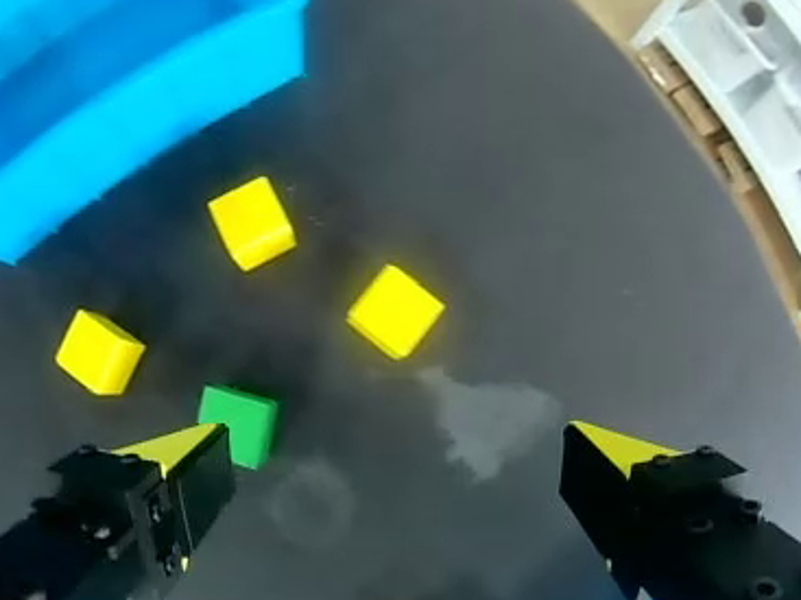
Input: Suppose a sheet of paper hides the photo's right half. Would most of the small green cube @ (252, 415) be hidden?
Output: no
Input: Cropping slivers off the image's lower edge, which object is lost sooner, the yellow cube @ (396, 310) or the small green cube @ (252, 415)?
Output: the small green cube
Input: If the two vertical halves of the frame changed places, would the small green cube @ (252, 415) be found to the left of the centre line?
Output: no
